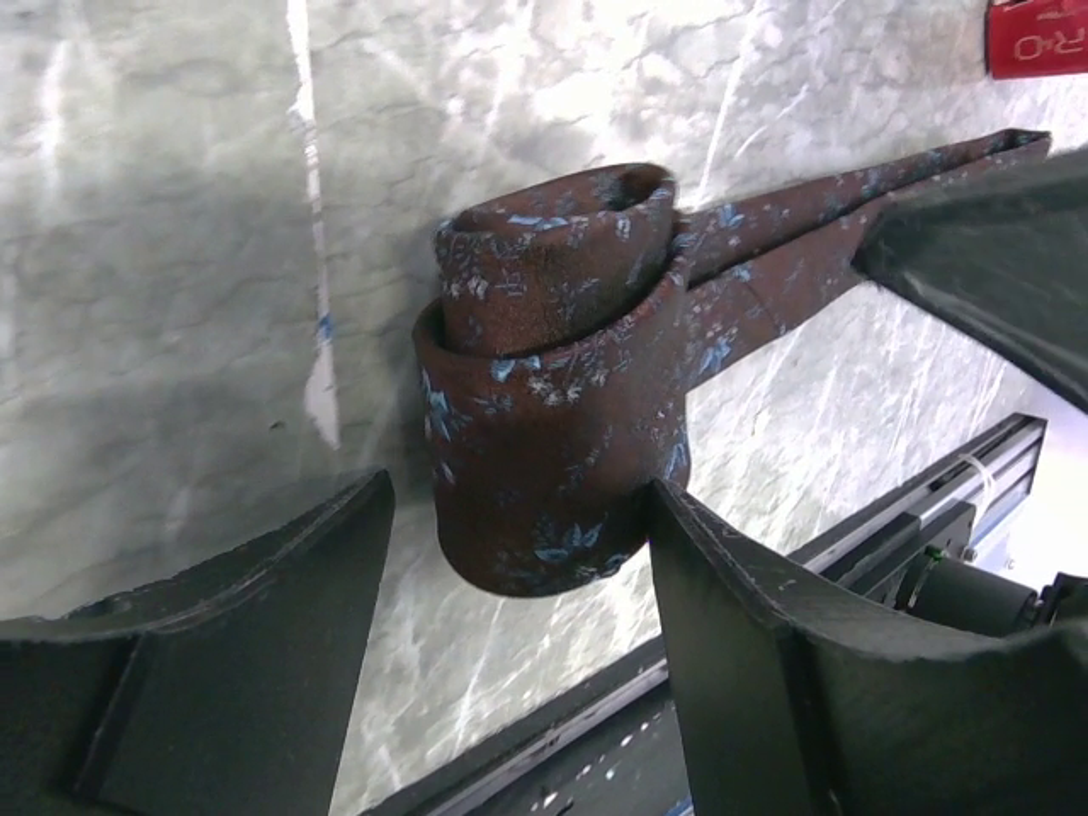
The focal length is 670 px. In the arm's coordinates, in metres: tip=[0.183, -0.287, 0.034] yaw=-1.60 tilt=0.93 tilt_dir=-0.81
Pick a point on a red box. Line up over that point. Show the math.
Red box: pixel (1037, 38)
Spot straight below the gripper: (515, 491)
Gap right in the picture ≈ 0.300 m
Gap up in the picture ≈ 0.142 m
Picture right, in the arm's axes = (cos(yaw), sin(yaw)) = (cos(-1.60), sin(-1.60)) = (-0.029, -1.000)
Picture up, in the arm's axes = (-sin(yaw), cos(yaw)) = (1.000, -0.029)
Move = gap right * picture right + gap up * picture up = 0.300 * (-0.029, -1.000) + 0.142 * (1.000, -0.029) = (0.133, -0.304) m
Goal = tip + move = (0.183, -0.287) + (0.133, -0.304) = (0.316, -0.591) m
Distance to move = sqrt(0.133^2 + (-0.304)^2) = 0.332 m
Already lined up (within 0.02 m)? 0.332 >= 0.02, so no
